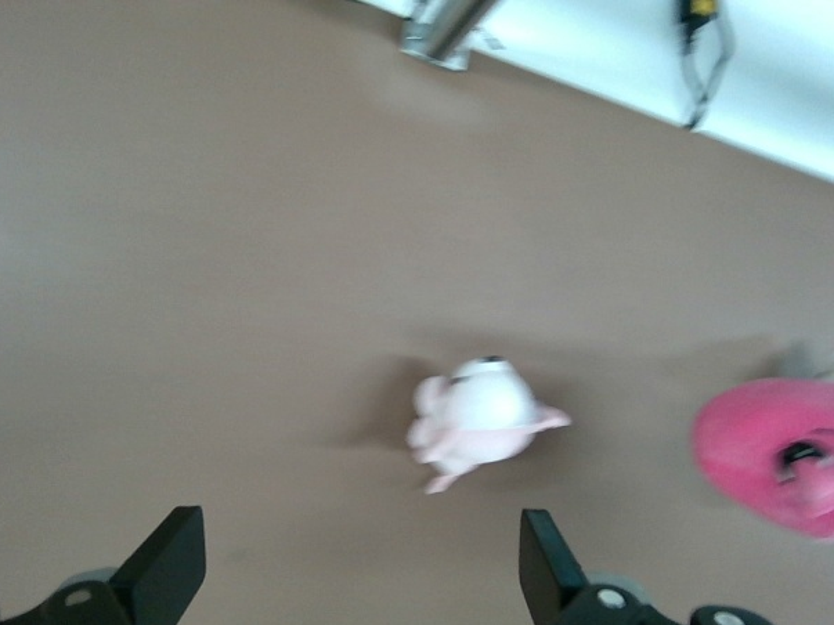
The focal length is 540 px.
<question>fingertips to the pink toy near [482, 415], forward component along the approach axis only?</question>
<answer>37.4 cm.</answer>
<question>The pink toy near [482, 415], left of the hand or right of it?</question>
<answer>Right.</answer>
